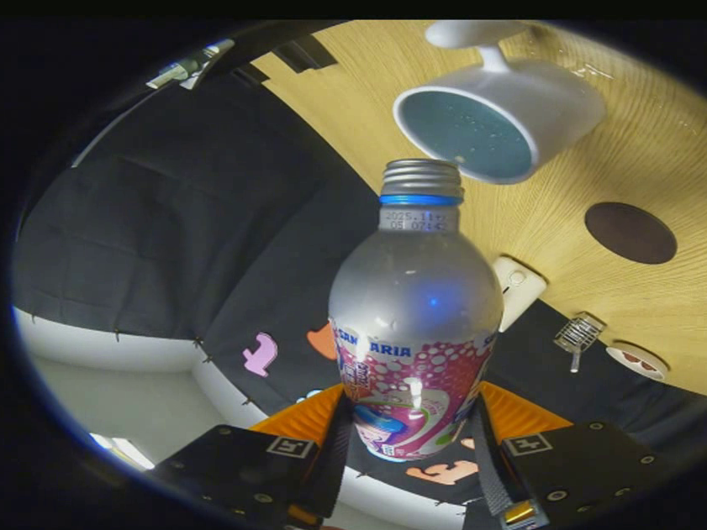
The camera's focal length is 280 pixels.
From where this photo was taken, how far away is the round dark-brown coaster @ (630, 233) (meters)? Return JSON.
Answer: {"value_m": 0.140}
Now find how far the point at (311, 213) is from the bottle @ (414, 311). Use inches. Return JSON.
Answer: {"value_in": 35.6}
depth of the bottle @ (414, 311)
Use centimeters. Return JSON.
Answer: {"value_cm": 7.6}
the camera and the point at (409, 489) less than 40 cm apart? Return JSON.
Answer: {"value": false}
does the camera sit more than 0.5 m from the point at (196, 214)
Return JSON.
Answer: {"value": true}
